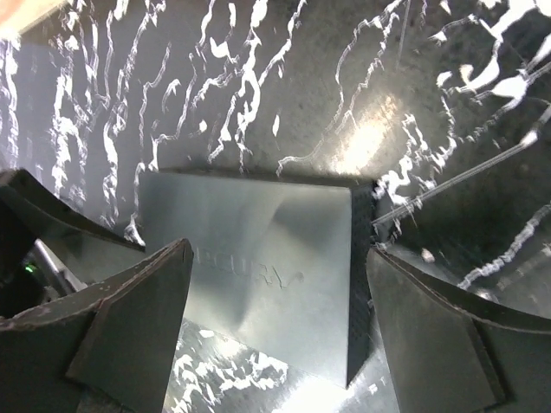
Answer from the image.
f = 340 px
What distance is the spot at x=421, y=372 from the camera at? Use a full sentence.
Relative to the camera, the spot at x=421, y=372 sits at a depth of 8.9 cm.

Taking depth into account, what's the distance between the spot at x=119, y=183 and the spot at x=169, y=227? Use a full sentence.
The direct distance between the spot at x=119, y=183 and the spot at x=169, y=227 works out to 10.5 cm.

is the camera less than 10 cm away from the spot at x=169, y=227
No.

I'm checking: the spot at x=539, y=209 further than 20 cm from the camera?
No.

Roughly how far is the spot at x=421, y=372 from the spot at x=433, y=200 in the actual scene? Use a full sentence.
The estimated distance from the spot at x=433, y=200 to the spot at x=421, y=372 is 7.9 cm.

